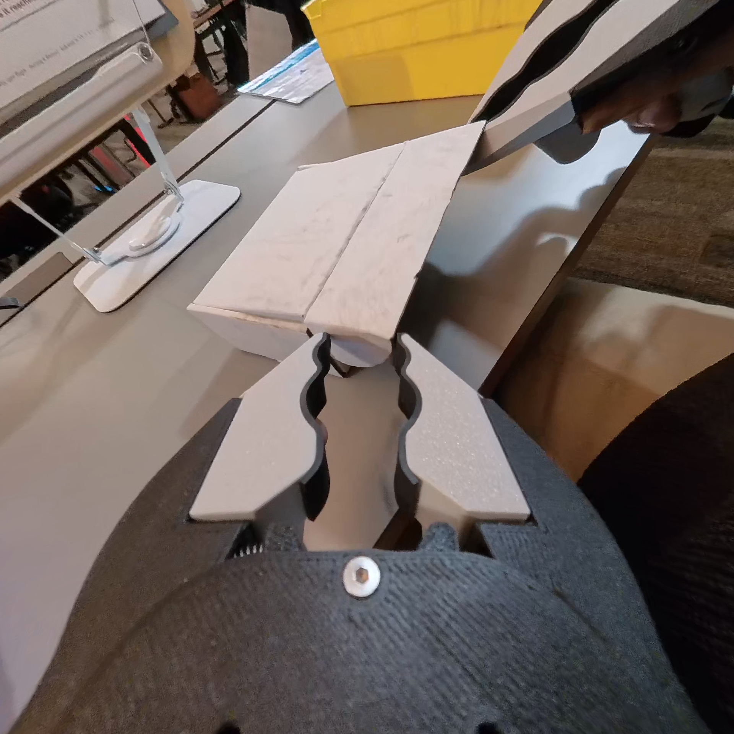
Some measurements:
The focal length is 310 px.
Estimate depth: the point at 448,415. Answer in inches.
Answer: 3.5 in.
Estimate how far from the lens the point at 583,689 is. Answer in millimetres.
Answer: 40 mm.
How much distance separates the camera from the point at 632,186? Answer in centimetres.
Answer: 112.4 cm.
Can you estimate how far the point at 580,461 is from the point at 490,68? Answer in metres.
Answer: 0.376 m.
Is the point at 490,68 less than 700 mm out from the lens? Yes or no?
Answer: Yes.
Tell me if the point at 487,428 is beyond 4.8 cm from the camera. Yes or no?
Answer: Yes.
